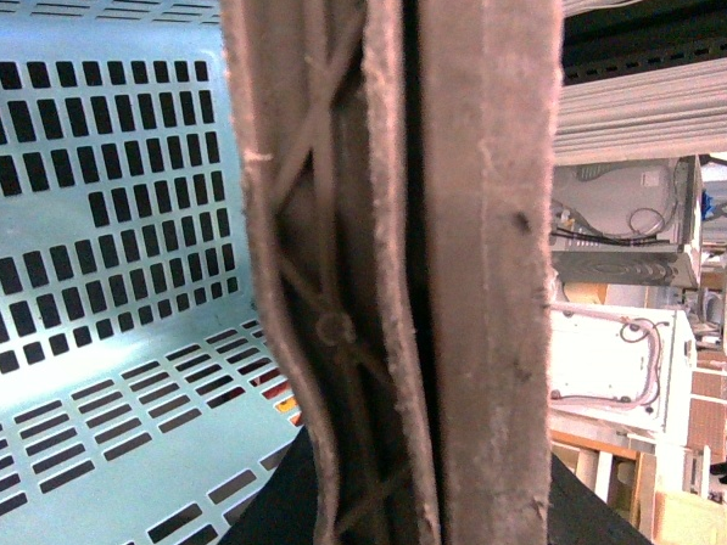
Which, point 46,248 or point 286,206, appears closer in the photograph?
point 286,206

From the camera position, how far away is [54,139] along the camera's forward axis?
0.262 m

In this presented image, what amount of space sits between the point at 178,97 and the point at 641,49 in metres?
0.595

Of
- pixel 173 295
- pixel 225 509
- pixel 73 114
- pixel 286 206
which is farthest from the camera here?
pixel 173 295

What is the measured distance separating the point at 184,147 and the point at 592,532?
1.018ft

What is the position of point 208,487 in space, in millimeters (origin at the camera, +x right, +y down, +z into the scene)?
(-75, 104, 232)

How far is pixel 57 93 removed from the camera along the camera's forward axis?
0.841 feet

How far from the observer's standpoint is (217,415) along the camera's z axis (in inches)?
10.85

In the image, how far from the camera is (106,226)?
0.960 feet

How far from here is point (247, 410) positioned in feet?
0.913

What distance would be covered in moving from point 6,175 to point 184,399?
0.155 m

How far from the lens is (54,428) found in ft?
0.876

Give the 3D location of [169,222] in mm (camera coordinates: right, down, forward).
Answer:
(-128, -33, 319)

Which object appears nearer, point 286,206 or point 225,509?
point 286,206

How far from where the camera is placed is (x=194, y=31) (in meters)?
0.291

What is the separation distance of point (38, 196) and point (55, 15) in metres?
0.094

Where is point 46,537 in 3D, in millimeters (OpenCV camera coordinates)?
(-139, 116, 210)

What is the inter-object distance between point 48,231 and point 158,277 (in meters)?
0.073

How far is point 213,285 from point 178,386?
3.26 inches

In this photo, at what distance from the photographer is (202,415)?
0.276m

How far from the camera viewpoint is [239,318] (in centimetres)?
36.2

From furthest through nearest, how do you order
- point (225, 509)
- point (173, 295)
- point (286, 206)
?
point (173, 295), point (225, 509), point (286, 206)
